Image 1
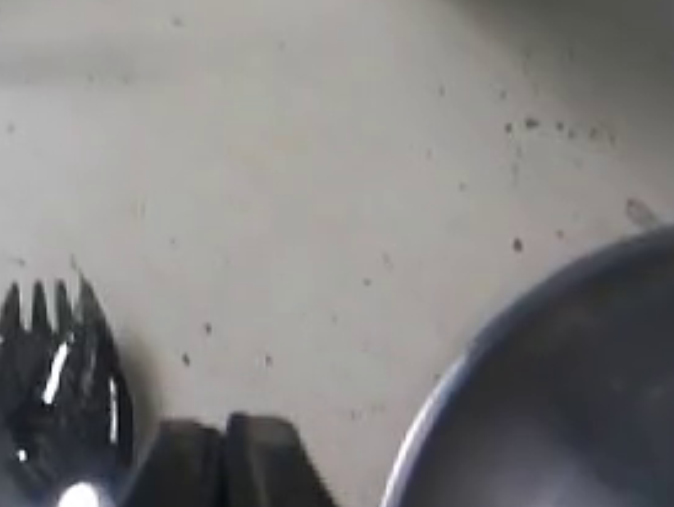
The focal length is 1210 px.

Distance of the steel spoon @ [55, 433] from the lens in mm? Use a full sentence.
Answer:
The steel spoon @ [55, 433] is at a depth of 277 mm.
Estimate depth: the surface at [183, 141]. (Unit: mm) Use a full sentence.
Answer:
From the viewpoint of this photo, the surface at [183, 141] is 311 mm away.
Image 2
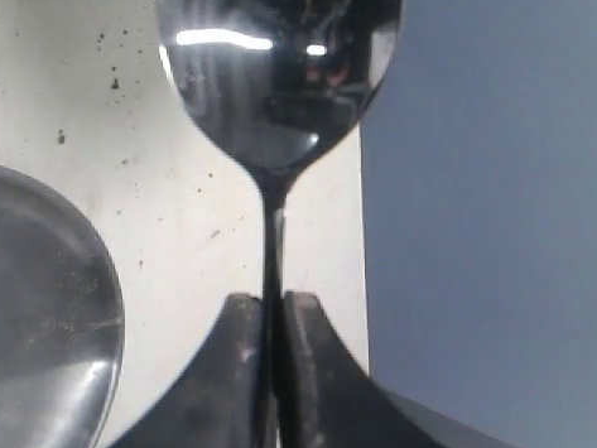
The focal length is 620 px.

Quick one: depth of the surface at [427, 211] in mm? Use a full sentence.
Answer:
In camera coordinates, the surface at [427, 211] has a depth of 876 mm.
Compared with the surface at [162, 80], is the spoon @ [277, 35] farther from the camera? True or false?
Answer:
False
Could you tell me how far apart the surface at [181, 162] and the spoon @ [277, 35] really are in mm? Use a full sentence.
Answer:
The distance of the surface at [181, 162] from the spoon @ [277, 35] is about 254 mm.
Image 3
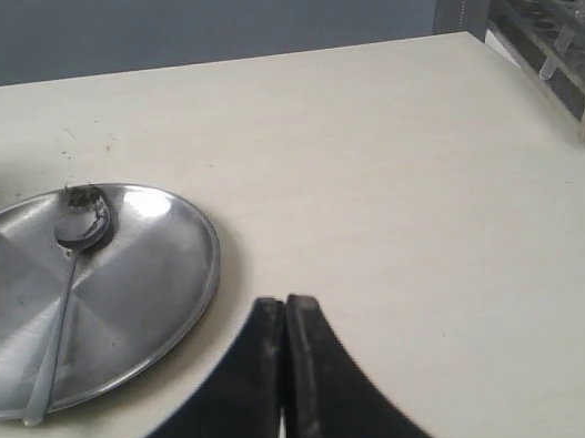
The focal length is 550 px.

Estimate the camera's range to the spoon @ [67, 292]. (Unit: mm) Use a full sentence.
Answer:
The depth of the spoon @ [67, 292] is 359 mm.
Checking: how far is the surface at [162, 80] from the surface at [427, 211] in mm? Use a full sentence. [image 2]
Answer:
A string stretched from the surface at [162, 80] to the surface at [427, 211] would measure 607 mm.
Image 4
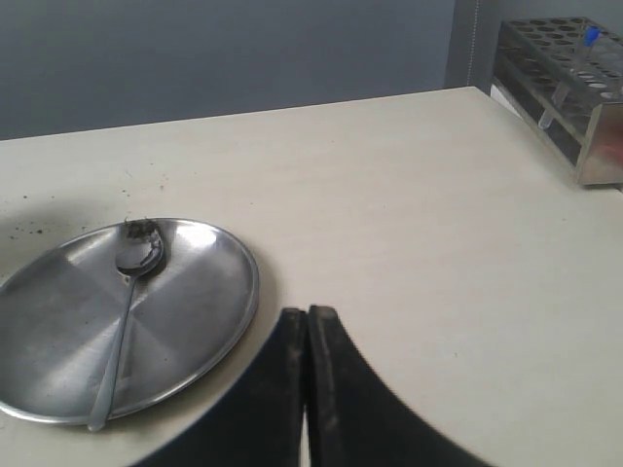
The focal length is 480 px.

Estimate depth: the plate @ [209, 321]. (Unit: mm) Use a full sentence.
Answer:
The plate @ [209, 321] has a depth from the camera of 352 mm.
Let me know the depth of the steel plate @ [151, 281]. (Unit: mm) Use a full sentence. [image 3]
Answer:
The camera sees the steel plate @ [151, 281] at a depth of 368 mm.
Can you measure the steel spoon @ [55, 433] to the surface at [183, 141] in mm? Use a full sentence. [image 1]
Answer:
In the real scene, the steel spoon @ [55, 433] and the surface at [183, 141] are separated by 82 mm, point to point.
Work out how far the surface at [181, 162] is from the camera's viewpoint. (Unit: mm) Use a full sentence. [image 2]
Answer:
From the look of it, the surface at [181, 162] is 352 mm from the camera.
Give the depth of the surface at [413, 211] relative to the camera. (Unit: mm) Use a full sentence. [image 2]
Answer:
Measured from the camera, the surface at [413, 211] is 890 mm away.
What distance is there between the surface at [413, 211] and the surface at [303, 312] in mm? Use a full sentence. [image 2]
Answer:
The straight-line distance between the surface at [413, 211] and the surface at [303, 312] is 800 mm.
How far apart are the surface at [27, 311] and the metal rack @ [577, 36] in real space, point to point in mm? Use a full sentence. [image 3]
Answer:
The distance from the surface at [27, 311] to the metal rack @ [577, 36] is 487 mm.
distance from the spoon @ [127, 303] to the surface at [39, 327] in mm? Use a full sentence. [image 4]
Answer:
Measured in 3D, the distance from the spoon @ [127, 303] to the surface at [39, 327] is 61 mm.
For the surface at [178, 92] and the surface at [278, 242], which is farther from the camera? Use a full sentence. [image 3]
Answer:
Of the pair the surface at [178, 92] and the surface at [278, 242], the one farther out is the surface at [178, 92].
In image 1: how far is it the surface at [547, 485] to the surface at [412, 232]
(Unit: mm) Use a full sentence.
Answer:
The straight-line distance between the surface at [547, 485] and the surface at [412, 232] is 68 mm.
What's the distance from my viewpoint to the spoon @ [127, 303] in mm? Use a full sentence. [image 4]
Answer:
The distance from the camera to the spoon @ [127, 303] is 369 mm.
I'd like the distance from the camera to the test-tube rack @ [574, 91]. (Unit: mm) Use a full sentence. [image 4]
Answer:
The camera sees the test-tube rack @ [574, 91] at a depth of 475 mm.
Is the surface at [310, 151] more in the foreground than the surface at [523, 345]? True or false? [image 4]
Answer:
False
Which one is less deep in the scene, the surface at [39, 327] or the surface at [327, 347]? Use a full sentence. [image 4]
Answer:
Of the surface at [327, 347] and the surface at [39, 327], the one nearer the lens is the surface at [327, 347].
